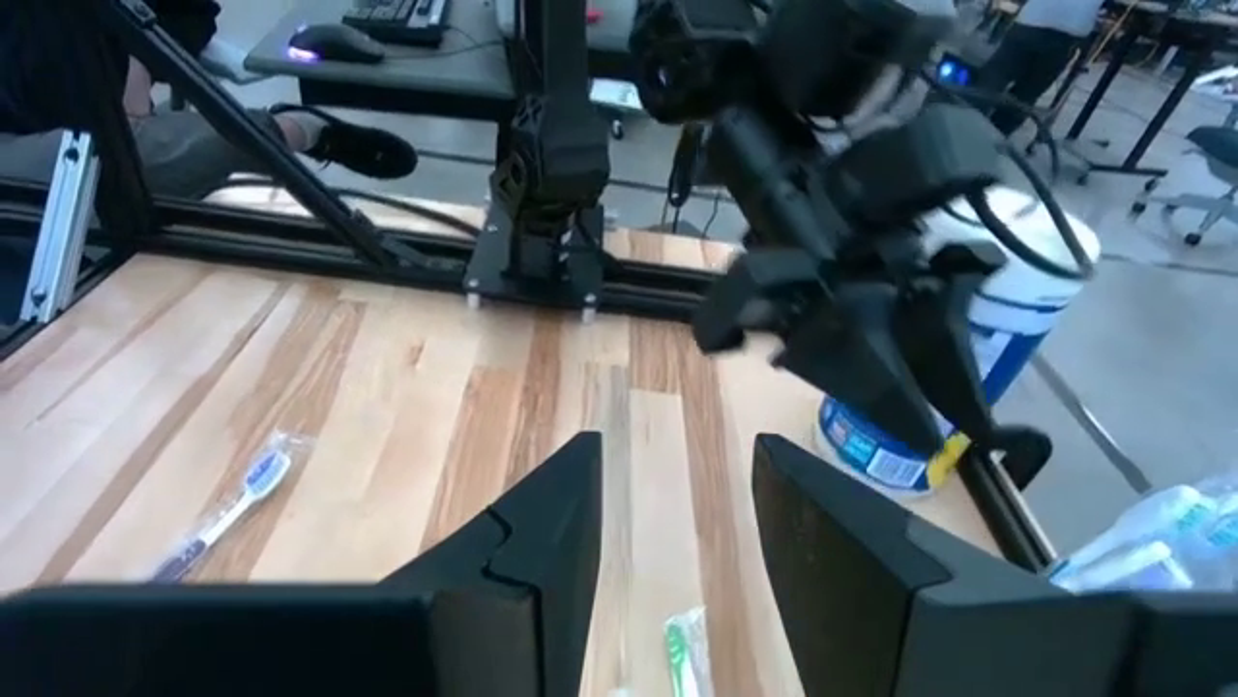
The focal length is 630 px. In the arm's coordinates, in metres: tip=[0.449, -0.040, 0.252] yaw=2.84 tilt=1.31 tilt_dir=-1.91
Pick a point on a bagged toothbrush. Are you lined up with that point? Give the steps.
Bagged toothbrush: at (273, 463)
Where the gripper would land if lowered straight down: below the picture
Gap right in the picture ≈ -0.192 m
Gap up in the picture ≈ 0.195 m
Picture right, in the arm's axes = (cos(yaw), sin(yaw)) = (cos(2.84), sin(2.84)) = (-0.955, 0.297)
Picture up, in the arm's axes = (-sin(yaw), cos(yaw)) = (-0.297, -0.955)
Move = gap right × picture right + gap up × picture up = -0.192 × (-0.955, 0.297) + 0.195 × (-0.297, -0.955) = (0.125, -0.243) m
Target = tip + move = (0.449, -0.040) + (0.125, -0.243) = (0.574, -0.283) m
Distance to move = √(0.125² + (-0.243)²) = 0.273 m
Lined up (within 0.02 m)? 0.273 ≥ 0.02, so no
